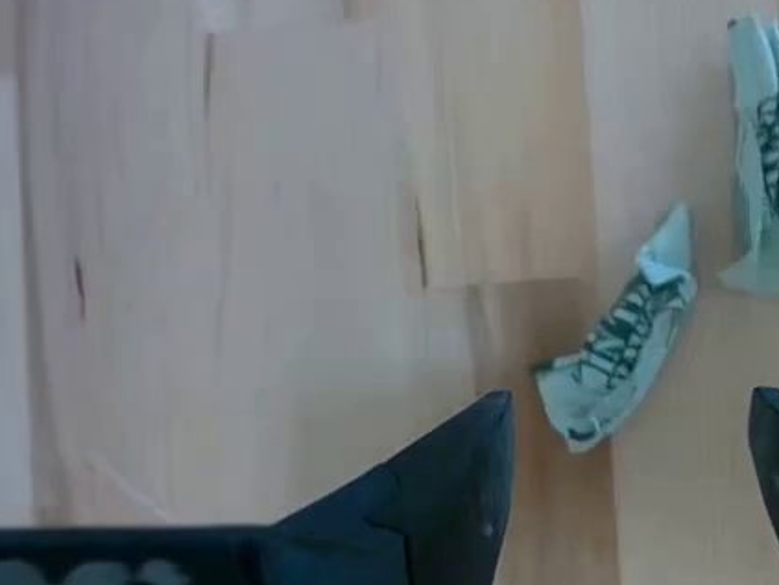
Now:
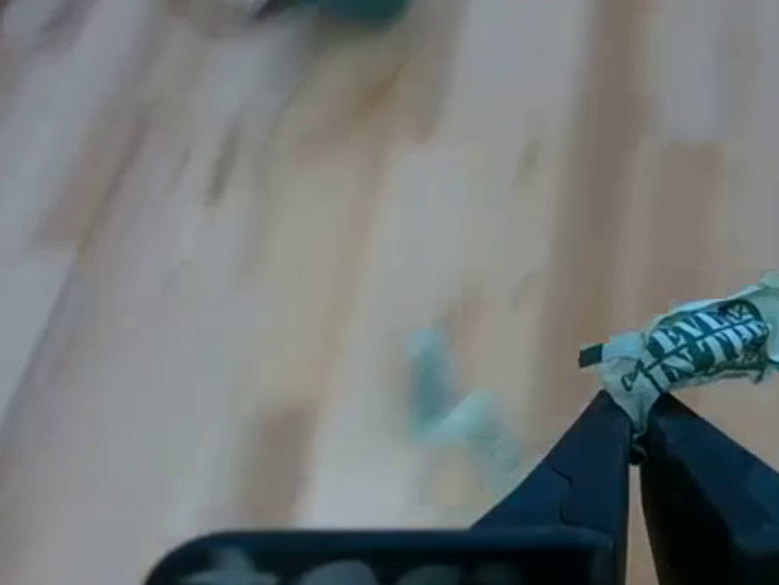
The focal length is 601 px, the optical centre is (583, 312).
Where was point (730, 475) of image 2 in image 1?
on the gripper
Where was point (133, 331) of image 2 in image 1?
[183, 198]
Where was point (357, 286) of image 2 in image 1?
[580, 5]
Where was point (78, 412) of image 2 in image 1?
[148, 371]
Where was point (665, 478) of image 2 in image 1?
on the gripper
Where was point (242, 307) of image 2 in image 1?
[367, 102]
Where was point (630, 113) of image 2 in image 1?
out of view
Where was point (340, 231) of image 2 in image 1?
out of view
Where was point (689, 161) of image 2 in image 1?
out of view
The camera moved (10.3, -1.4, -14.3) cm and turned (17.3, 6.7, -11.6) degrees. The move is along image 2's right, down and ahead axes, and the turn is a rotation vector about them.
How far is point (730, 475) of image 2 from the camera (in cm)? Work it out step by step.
In image 1: it moves with the camera, so can't triangulate
Depth by eye ≈ 7.2 cm
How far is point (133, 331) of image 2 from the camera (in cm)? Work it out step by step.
In image 1: (183, 198)
Lens distortion: small
With the camera's turn undone = (183, 198) rotated by (-17.3, -6.7, 11.6) degrees = (104, 288)
Shift in y = 288 - 331 = -43 px
Pixels from centre = 288 - 312 = -24 px
Depth = (focal length × move down - pixels from centre × move ahead) / shift = (601 × (-1.4) - (-24) × (-14.3)) / (-43) = (-841.4 - 343.2) / (-43) = -1184.6 / (-43) = 27.5 cm
